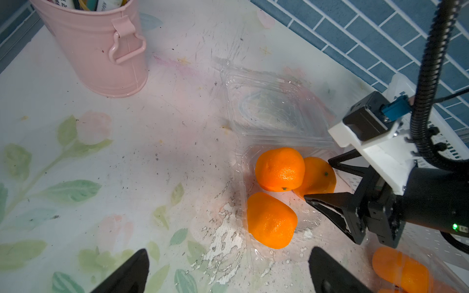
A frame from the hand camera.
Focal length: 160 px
In terms of the image's left and right, which way does the container at pixel (101,41) go to reach the lid at pixel (274,108)? Return JSON.
Answer:
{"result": "right"}
Would advancing the gripper 6 centimetres along its pointing direction carry the fingertips beyond the point level with the container at pixel (101,41)? Return JSON.
Answer:
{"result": false}
Would the gripper's fingertips stop short of the lid at pixel (274,108) on a forward move of 60 centimetres? Return JSON.
Answer:
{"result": false}
